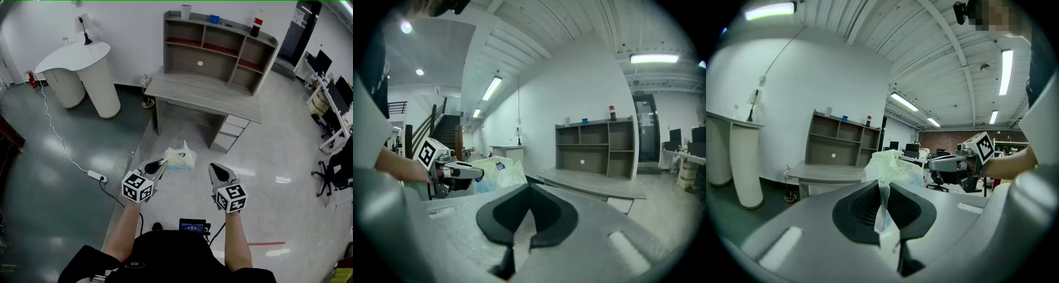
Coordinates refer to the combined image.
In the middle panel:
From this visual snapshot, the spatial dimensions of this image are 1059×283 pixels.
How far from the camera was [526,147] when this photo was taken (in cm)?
172.1

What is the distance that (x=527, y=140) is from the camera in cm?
169.8

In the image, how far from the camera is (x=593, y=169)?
0.82m

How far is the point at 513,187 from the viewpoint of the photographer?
3.77 inches

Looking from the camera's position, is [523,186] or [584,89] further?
[584,89]

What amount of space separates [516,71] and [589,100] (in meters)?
2.00

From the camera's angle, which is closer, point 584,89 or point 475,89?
point 584,89

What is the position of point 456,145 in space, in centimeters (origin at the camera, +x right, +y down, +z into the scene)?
(-183.1, 10.5, 170.3)

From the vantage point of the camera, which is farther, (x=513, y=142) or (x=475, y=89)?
(x=475, y=89)

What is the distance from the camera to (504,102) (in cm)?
247.3

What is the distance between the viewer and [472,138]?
4598 millimetres

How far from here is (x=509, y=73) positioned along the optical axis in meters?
1.86

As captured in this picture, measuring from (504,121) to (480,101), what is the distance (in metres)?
1.81

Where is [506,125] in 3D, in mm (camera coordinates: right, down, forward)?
(-695, -477, 2367)

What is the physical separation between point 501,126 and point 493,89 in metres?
1.14

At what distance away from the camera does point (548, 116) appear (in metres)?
1.31

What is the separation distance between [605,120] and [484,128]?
4.83 metres
